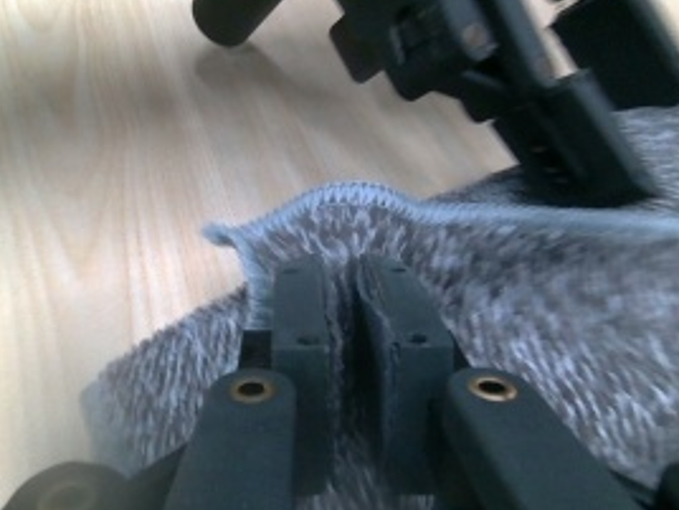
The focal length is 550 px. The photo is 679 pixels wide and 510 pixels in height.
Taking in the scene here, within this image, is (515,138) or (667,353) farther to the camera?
(515,138)

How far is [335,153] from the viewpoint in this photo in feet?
0.59

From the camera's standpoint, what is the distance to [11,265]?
15.6 cm

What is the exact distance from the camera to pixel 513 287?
115 millimetres

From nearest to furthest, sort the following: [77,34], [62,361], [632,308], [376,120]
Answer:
[632,308] → [62,361] → [376,120] → [77,34]

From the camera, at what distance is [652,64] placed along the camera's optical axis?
0.16 m

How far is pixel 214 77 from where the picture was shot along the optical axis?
20.4 centimetres

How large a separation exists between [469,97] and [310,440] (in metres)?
0.09

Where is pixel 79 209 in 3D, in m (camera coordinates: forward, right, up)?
(0.168, -0.082, 0.014)

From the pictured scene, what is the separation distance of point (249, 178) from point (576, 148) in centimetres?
9.4

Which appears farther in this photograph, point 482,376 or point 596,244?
point 596,244

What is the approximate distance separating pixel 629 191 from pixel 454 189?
0.06m

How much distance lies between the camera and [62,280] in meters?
0.15

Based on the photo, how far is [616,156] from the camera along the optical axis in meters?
0.12

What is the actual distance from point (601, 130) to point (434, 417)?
0.245 ft

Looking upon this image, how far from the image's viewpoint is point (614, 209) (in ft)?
0.43

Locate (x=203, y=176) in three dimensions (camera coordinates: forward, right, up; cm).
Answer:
(17.5, -4.4, 2.5)

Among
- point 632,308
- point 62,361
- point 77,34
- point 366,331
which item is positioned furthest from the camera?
point 77,34

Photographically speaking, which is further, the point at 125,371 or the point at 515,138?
the point at 515,138

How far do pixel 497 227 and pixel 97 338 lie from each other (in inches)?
4.09

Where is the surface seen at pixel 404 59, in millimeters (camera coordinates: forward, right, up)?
(119, 13, 41)

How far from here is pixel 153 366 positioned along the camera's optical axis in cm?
10.5

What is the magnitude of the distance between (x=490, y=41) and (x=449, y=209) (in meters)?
0.04
